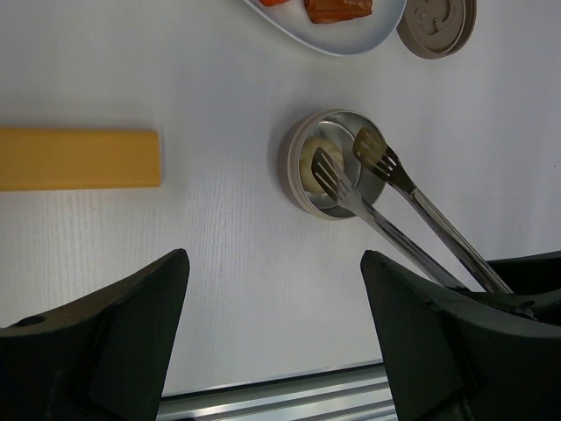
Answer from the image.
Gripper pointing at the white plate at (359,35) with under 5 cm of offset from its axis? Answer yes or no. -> No
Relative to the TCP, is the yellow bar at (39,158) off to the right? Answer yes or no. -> No
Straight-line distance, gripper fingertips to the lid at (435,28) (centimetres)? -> Approx. 42.0 cm
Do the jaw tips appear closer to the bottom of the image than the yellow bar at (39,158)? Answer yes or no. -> Yes
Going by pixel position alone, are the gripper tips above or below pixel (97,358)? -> Above
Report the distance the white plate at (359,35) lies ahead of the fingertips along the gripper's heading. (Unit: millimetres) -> Approx. 309 mm
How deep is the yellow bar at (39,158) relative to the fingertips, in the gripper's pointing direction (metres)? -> Approx. 0.127 m
